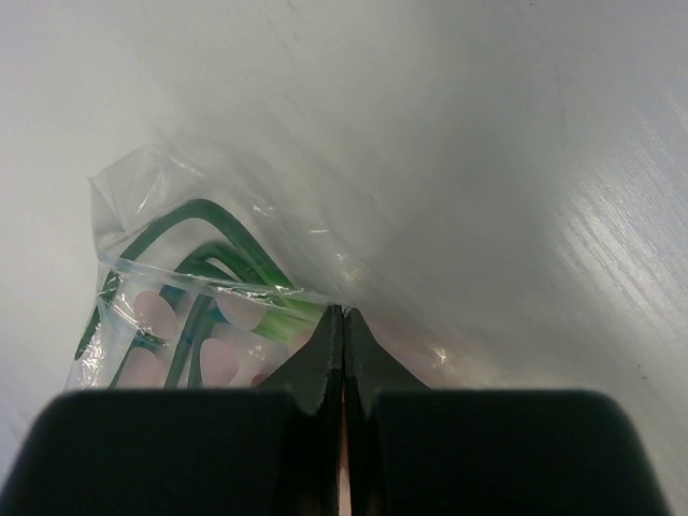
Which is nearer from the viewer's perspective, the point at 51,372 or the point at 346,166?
the point at 346,166

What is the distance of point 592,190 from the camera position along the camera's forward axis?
0.124 meters

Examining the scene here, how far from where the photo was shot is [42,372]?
27.3cm

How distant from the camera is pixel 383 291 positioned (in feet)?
0.526

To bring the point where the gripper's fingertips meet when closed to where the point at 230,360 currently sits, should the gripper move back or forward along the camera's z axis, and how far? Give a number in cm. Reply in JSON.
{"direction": "forward", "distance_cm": 4.2}

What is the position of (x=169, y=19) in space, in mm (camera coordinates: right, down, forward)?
(-69, -94, 162)

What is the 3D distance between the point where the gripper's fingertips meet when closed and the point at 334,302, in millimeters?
21

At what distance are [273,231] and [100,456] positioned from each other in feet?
0.471

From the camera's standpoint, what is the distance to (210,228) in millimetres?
182

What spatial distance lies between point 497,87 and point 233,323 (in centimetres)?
13.8

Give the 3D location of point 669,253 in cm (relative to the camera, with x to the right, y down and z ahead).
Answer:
(9.3, -0.3, 12.1)

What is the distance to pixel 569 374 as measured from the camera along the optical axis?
0.143 metres

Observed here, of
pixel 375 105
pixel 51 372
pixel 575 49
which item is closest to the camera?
pixel 575 49

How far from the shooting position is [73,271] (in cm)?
22.9

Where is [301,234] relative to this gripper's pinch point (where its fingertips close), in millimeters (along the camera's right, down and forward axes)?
(-17, -30, 17)

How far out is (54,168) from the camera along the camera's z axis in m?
0.211

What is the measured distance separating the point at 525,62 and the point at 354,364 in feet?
0.326

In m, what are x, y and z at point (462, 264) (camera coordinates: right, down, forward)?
(0.040, 0.001, 0.146)

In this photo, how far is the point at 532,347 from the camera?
14.5 centimetres

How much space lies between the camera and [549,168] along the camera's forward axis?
12.7 cm

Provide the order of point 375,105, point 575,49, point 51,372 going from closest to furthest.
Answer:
point 575,49 < point 375,105 < point 51,372

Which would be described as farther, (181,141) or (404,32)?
(181,141)

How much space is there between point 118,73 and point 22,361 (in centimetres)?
21.5

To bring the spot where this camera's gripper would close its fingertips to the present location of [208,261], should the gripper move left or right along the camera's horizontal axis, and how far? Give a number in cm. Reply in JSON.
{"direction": "left", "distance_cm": 6.0}

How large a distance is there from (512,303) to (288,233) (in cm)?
8.7

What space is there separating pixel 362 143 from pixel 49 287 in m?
0.210
